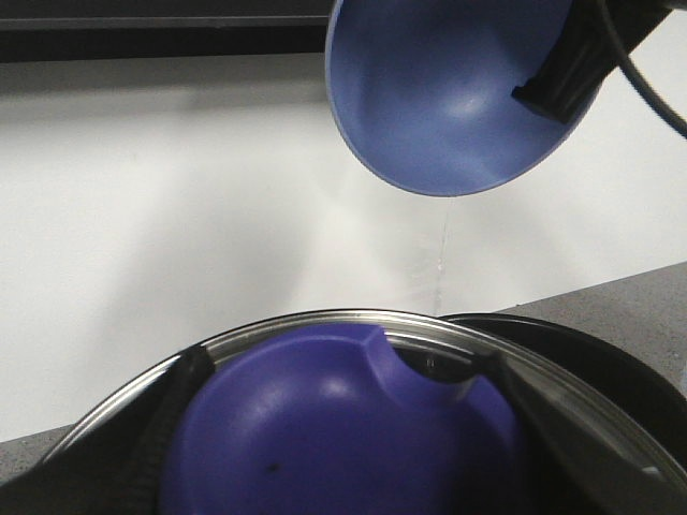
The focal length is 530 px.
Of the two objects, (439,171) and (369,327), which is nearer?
(369,327)

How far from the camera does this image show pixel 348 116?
255mm

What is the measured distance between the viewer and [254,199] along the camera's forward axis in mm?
436

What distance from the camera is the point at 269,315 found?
19.33 inches

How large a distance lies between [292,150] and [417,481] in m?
0.36

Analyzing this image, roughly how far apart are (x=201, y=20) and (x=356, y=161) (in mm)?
187

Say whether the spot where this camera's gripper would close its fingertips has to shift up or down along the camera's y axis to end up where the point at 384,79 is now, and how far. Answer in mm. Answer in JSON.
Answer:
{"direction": "up", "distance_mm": 111}

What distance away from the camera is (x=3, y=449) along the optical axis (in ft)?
1.41

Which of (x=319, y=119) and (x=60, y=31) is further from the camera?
(x=319, y=119)

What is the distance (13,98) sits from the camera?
13.37 inches

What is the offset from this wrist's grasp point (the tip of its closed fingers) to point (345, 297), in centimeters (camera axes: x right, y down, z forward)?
(0.1, 2.7, 40.0)

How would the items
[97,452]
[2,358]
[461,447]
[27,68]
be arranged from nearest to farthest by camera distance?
[97,452] < [461,447] < [27,68] < [2,358]

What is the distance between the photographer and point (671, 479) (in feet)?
0.43

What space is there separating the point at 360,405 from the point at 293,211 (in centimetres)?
36.3

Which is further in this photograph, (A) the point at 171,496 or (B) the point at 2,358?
(B) the point at 2,358

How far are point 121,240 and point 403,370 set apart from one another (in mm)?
354

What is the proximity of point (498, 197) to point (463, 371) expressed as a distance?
0.40 m

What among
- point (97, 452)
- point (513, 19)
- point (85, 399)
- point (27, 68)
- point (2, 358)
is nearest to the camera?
point (97, 452)

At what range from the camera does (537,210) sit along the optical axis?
1.877 feet

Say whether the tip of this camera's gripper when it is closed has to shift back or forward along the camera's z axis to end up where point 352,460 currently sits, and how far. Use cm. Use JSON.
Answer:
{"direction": "back", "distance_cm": 2.0}

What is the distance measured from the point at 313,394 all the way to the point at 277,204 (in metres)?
0.35

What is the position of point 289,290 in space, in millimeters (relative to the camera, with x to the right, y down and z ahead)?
(-51, 50, 488)

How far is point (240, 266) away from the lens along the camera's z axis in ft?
1.50

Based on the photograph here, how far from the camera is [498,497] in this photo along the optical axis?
0.09 m

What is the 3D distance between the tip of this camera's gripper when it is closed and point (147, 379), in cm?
6.1

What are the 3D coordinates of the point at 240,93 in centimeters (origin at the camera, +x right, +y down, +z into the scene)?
(-7.7, -10.6, 39.7)

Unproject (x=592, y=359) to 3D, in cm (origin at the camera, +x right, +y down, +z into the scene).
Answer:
(16.6, 8.3, 35.9)
